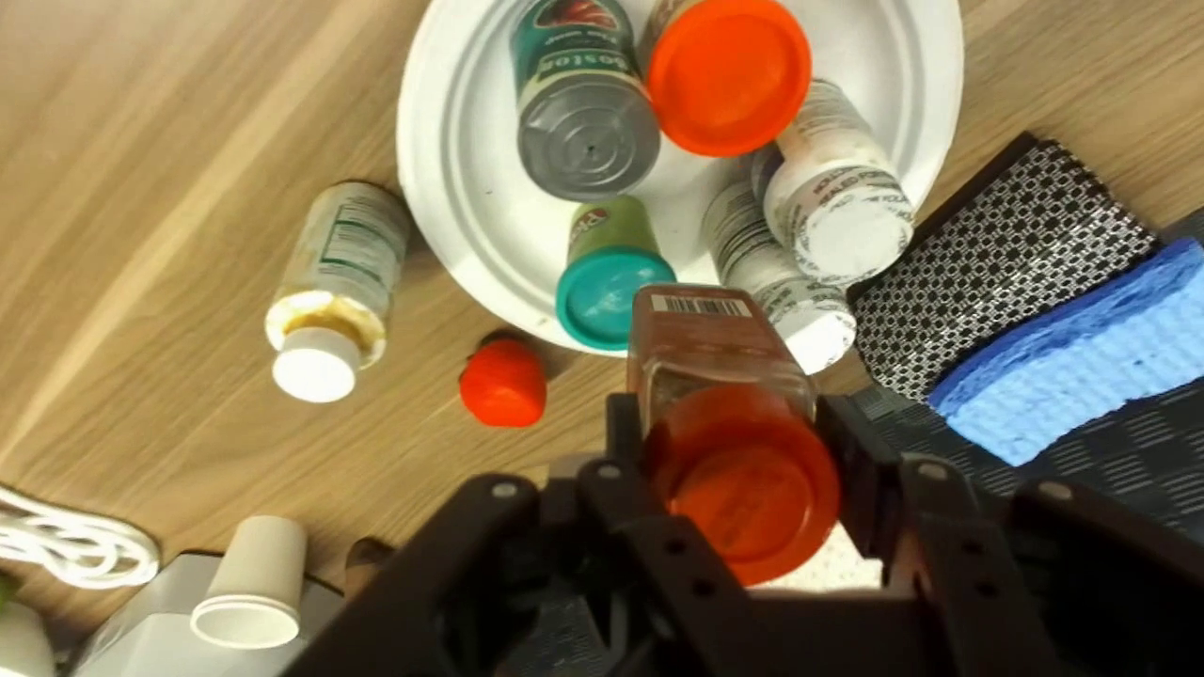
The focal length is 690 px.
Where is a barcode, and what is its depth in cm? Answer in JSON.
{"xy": [666, 304], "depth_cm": 21.4}
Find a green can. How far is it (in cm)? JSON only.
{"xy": [587, 118], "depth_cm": 20.8}
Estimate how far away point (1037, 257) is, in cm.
27.0
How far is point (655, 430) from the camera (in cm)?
15.7
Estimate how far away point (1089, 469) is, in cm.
46.5
